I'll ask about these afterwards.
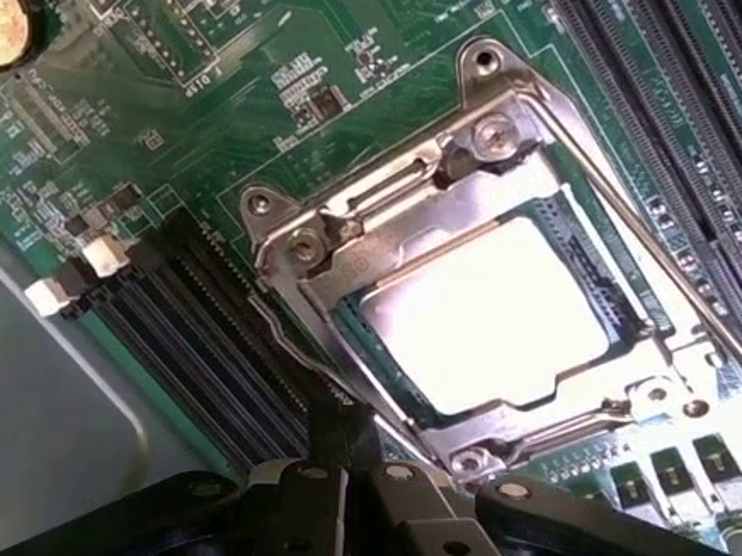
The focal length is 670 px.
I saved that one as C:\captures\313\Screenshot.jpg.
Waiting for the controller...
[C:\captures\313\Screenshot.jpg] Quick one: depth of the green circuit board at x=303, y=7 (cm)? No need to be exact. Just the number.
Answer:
13
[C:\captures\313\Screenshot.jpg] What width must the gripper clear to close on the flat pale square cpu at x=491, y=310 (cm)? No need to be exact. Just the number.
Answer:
4
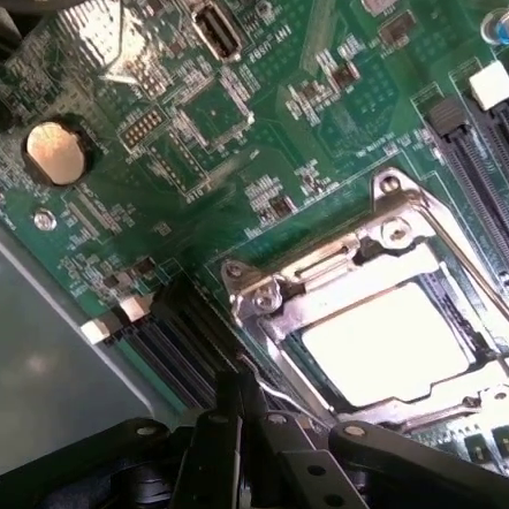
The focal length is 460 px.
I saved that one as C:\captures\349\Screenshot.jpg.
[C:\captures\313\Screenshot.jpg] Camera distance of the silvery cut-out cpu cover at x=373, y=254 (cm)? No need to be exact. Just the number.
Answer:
14
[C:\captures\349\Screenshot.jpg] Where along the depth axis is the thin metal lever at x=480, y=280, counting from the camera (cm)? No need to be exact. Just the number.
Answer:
13
